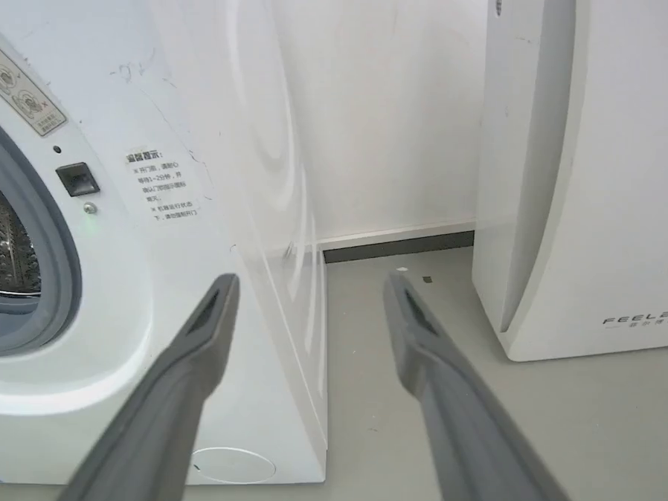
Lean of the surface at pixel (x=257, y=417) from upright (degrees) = 0
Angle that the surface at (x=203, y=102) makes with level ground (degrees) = 87
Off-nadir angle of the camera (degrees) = 54
